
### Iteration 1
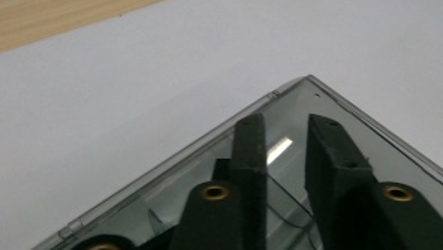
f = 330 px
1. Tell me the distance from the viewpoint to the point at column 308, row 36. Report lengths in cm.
31.8 centimetres
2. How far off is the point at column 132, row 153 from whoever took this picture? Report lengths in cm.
21.0 centimetres

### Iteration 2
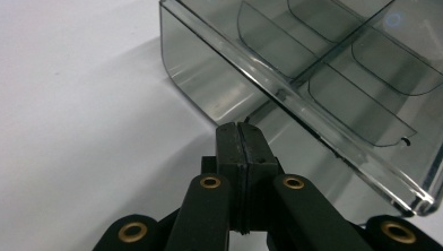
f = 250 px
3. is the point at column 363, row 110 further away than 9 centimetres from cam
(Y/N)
Y
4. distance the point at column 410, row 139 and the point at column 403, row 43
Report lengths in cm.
10.6 centimetres
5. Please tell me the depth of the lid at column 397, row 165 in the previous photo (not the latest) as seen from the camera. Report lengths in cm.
23.1 centimetres
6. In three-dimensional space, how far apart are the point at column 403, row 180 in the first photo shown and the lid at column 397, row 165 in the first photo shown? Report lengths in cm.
1.3 centimetres
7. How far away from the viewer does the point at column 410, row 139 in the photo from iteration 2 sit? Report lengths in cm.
15.9 centimetres
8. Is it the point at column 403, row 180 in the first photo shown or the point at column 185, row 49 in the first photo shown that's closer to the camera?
The point at column 403, row 180 in the first photo shown
